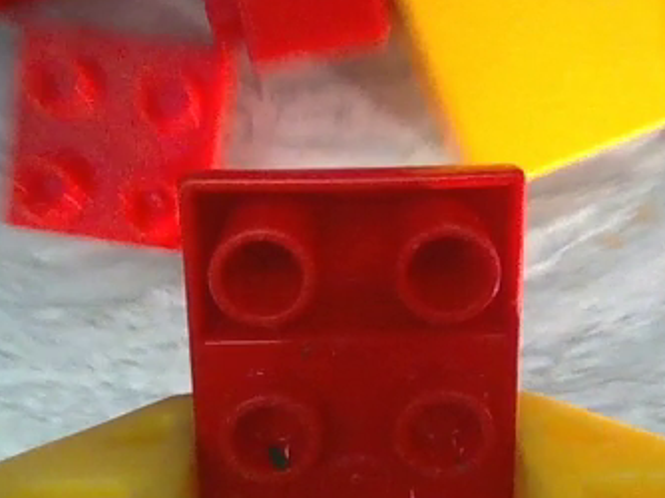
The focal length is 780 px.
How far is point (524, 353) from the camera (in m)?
0.146
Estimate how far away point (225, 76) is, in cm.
11.8
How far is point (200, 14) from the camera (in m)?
0.134
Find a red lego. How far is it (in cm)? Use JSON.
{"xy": [353, 295], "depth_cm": 7.6}
